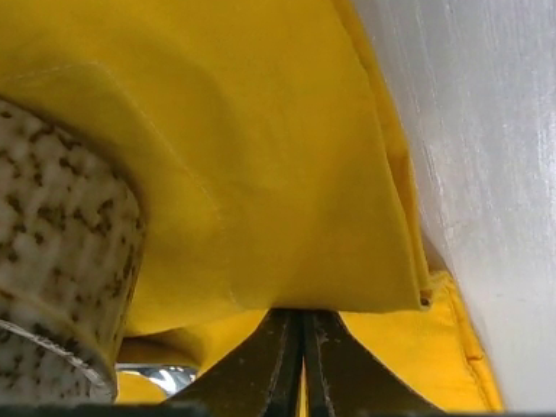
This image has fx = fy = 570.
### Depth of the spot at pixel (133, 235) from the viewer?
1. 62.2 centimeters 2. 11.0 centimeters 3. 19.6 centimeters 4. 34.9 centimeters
2.

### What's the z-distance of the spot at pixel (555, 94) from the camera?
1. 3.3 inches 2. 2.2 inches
1.

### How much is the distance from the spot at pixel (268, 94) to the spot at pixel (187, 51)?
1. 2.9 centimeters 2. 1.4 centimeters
2.

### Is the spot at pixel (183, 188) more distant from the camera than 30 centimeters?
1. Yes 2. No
2.

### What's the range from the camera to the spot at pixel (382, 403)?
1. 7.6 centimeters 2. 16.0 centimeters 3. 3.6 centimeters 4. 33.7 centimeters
1.

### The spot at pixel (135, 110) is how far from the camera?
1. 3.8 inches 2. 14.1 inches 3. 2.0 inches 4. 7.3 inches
1.

